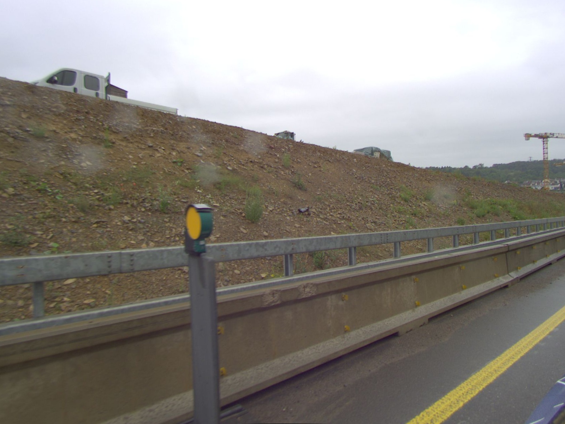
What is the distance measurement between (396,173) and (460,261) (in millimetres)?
17784

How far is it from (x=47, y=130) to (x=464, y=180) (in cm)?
3134

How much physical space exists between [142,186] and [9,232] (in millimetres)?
3126

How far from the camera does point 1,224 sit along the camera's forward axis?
224 inches

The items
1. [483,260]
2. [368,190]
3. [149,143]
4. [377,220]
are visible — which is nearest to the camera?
[483,260]

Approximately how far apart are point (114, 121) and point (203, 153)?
2.89m

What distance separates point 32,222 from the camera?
19.6 ft

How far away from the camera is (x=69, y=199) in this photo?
6920 millimetres

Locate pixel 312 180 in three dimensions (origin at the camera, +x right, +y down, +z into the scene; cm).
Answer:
(125, -123, 1439)

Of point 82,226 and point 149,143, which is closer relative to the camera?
point 82,226

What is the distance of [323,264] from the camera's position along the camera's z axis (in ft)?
27.0

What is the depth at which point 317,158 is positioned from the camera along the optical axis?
57.9 feet

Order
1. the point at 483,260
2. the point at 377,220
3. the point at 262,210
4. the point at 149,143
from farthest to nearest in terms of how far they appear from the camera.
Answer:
1. the point at 377,220
2. the point at 149,143
3. the point at 262,210
4. the point at 483,260

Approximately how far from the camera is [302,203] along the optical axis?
11.8 metres

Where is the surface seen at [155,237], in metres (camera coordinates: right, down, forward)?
(-2.46, 0.49, 6.85)

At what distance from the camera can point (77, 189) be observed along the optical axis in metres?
7.42

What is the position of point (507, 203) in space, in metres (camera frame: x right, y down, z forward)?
(18.59, -0.67, 28.67)

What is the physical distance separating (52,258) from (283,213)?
25.8ft

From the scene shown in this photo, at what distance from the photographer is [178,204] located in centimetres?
816

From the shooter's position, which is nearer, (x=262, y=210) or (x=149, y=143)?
(x=262, y=210)

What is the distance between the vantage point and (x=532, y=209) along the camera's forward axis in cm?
3032

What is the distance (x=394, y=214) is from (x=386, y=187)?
4542 mm
